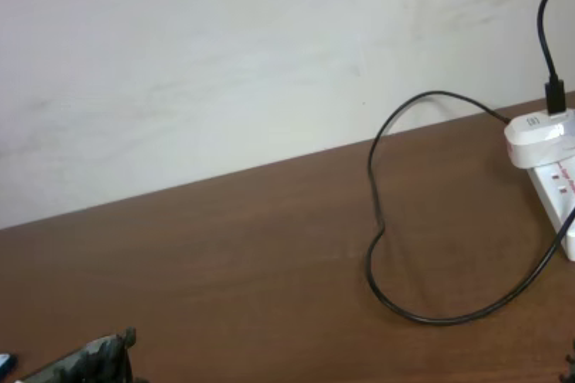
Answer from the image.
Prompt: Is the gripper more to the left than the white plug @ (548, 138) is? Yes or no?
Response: Yes.

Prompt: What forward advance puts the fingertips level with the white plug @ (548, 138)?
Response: 299mm.

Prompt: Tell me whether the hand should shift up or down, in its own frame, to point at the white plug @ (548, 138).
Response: Down.

